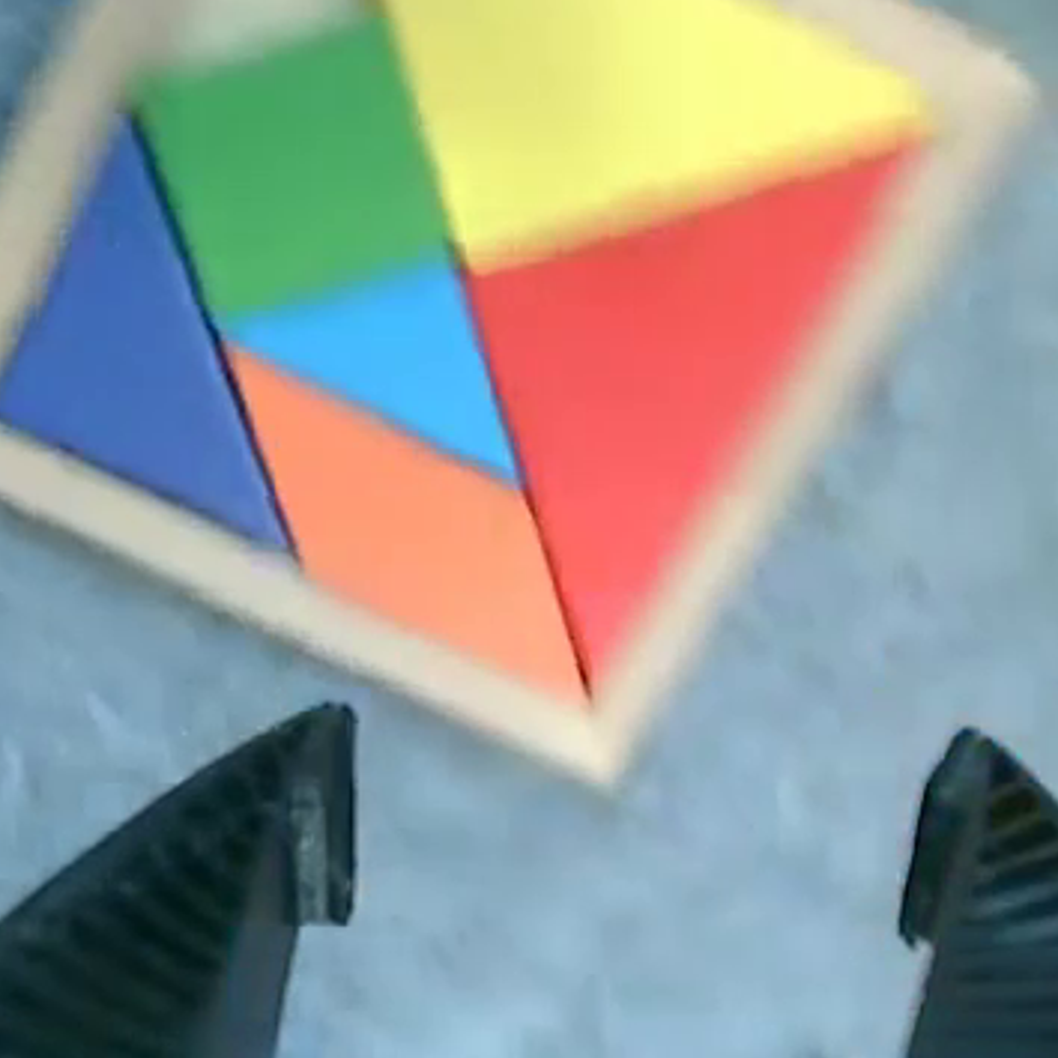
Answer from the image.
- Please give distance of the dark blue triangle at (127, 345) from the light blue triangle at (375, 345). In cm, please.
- 3.5 centimetres
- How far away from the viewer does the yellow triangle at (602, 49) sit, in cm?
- 18.1 centimetres
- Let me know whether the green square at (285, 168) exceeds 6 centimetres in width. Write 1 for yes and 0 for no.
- 0
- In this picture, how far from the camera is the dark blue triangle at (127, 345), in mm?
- 190 millimetres
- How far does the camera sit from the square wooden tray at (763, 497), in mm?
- 196 millimetres
